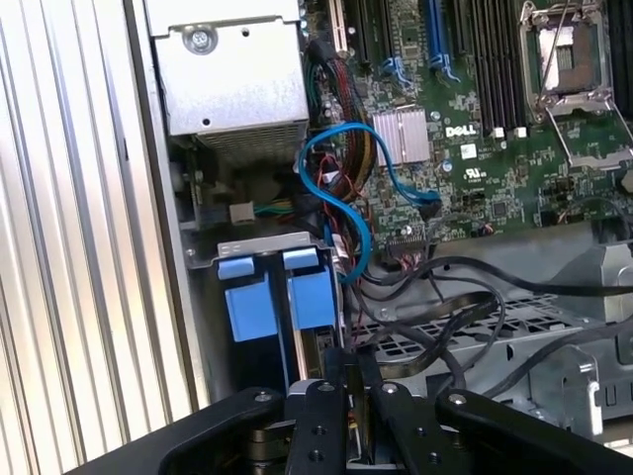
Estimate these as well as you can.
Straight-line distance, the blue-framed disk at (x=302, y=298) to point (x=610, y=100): thirty-three centimetres.
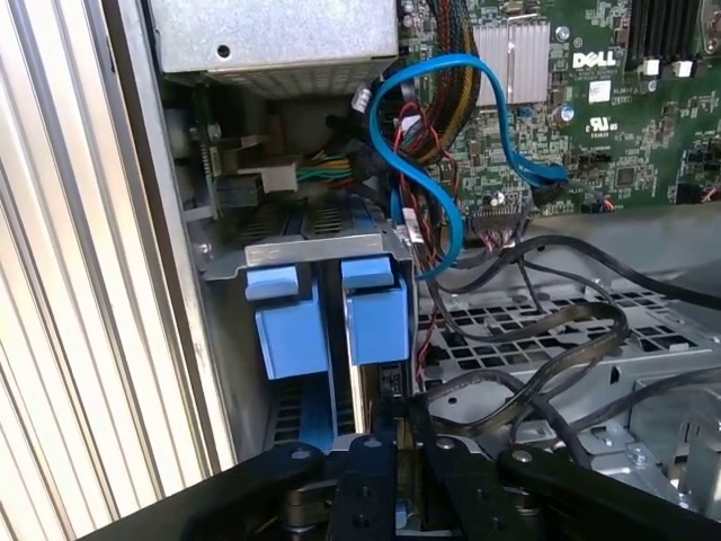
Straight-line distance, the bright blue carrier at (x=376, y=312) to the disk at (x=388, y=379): three centimetres.
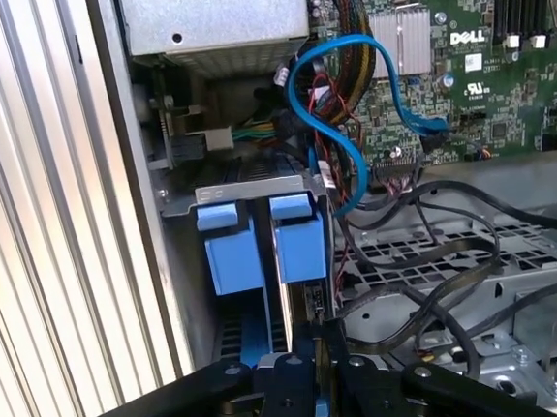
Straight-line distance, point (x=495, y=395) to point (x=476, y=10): twenty-eight centimetres.
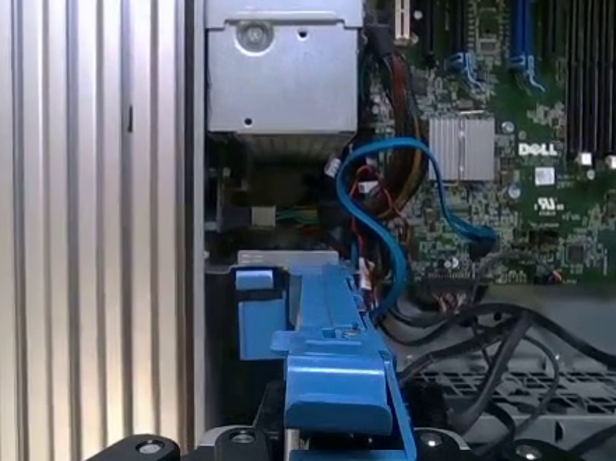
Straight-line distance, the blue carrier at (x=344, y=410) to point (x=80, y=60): thirty-five centimetres.
